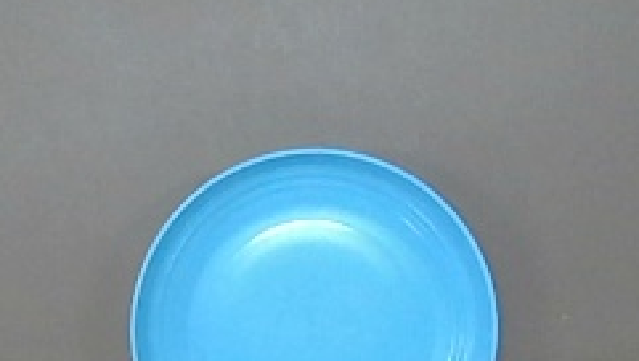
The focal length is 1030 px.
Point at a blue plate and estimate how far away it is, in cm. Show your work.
Position in the image: (314, 298)
Opposite edges: (131, 330), (497, 330)
Apparent size = 497 - 131 = 366 px
Real size ≈ 19.7 cm
Depth = focal length · real size / apparent size = 1030 · 19.7 / 366 = 55.4 cm
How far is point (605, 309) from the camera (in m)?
0.571
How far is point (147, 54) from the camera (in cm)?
56.9
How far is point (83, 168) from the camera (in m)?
0.577
